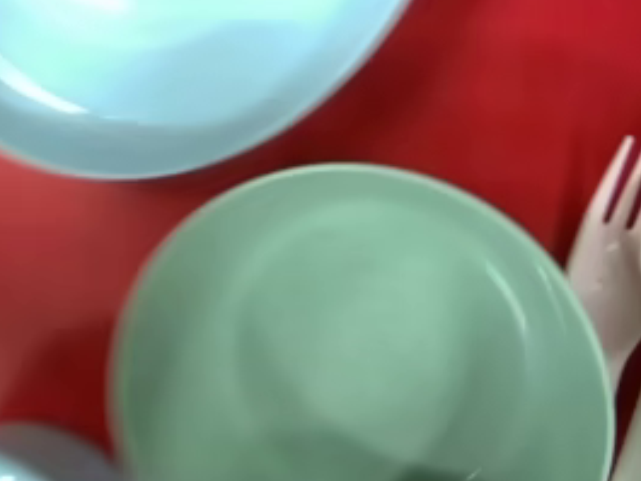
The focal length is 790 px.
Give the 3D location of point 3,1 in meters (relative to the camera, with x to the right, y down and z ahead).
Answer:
(-0.096, -0.072, 0.238)

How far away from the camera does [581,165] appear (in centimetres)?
20.8

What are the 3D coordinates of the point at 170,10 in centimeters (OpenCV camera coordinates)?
(-4.3, -6.5, 22.6)

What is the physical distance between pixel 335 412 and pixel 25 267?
11.2cm

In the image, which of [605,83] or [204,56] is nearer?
[605,83]

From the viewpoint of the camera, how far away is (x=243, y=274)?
0.731 feet

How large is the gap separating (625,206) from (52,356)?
18.1 cm

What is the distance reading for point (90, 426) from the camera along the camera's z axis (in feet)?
0.84

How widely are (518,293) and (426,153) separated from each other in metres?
0.05

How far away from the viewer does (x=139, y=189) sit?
0.24 metres

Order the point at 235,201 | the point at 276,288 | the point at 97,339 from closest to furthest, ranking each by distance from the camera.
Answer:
the point at 235,201, the point at 276,288, the point at 97,339

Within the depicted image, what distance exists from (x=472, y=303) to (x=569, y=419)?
0.131 feet

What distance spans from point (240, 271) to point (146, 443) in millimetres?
54

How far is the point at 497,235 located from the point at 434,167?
0.116 ft

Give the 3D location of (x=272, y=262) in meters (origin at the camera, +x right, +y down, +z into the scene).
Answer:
(-0.014, 0.006, 0.222)

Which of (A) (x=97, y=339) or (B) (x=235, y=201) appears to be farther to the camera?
(A) (x=97, y=339)

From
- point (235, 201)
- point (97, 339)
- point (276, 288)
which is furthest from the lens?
point (97, 339)

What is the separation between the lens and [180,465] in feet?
0.70

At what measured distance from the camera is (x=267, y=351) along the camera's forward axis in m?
0.23

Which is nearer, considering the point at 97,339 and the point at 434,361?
the point at 434,361

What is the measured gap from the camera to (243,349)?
231mm

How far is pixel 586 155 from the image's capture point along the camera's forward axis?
0.681 ft

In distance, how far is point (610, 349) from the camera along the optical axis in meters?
0.20
